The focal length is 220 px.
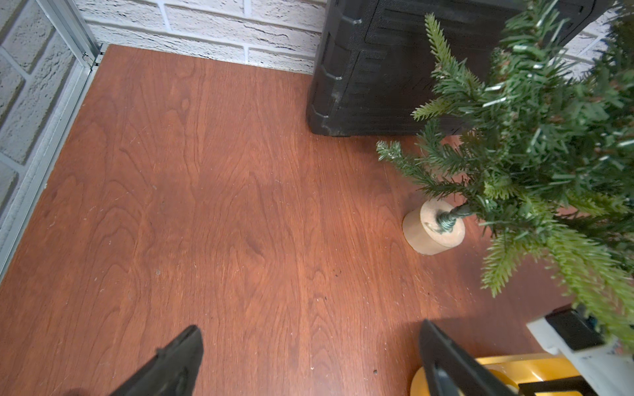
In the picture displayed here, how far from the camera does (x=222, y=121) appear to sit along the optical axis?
0.38 meters

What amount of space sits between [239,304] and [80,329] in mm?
166

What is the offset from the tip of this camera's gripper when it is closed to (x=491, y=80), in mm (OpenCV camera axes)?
(123, -131, 58)

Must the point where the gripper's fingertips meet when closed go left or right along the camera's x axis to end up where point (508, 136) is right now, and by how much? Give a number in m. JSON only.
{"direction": "right", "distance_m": 0.140}

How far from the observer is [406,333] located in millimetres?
310

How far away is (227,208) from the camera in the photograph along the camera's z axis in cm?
32.6

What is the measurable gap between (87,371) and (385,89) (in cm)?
48.0

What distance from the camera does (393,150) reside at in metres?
0.29

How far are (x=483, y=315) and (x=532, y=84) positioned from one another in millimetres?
319

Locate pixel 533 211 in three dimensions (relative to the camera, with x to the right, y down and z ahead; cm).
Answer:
(18.4, 0.6, 18.5)

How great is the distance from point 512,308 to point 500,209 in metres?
0.27

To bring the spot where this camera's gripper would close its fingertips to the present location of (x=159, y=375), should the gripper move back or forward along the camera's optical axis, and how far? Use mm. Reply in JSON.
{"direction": "back", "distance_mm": 27}

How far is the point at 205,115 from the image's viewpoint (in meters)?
0.38

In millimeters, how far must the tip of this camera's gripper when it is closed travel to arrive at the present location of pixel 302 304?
215

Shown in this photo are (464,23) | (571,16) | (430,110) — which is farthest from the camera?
(571,16)

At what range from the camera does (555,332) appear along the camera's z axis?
0.776 ft

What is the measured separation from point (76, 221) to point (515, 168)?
0.49m

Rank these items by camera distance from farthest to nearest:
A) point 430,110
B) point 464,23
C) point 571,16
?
point 571,16, point 464,23, point 430,110

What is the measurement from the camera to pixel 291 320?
0.941 ft

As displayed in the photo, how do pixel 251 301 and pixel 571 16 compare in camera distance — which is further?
pixel 571 16

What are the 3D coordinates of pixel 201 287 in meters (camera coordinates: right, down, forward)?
(-0.139, 0.098, 0.280)

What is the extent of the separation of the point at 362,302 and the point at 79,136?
46.6 centimetres

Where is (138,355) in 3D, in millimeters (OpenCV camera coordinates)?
(-190, 154, 242)

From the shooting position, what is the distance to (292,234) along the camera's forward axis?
331 mm

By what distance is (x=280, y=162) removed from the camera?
376mm

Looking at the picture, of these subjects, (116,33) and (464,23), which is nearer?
(464,23)

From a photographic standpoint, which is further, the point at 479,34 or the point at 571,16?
the point at 571,16
